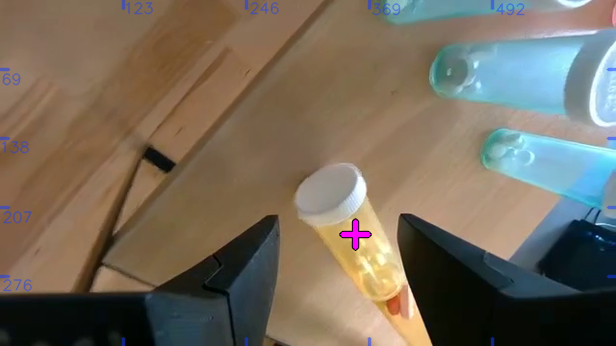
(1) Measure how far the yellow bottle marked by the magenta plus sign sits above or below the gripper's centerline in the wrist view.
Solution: 0.003 metres down
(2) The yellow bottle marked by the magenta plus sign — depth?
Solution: approx. 0.111 metres
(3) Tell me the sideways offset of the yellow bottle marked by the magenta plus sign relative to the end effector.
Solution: 0.004 metres right
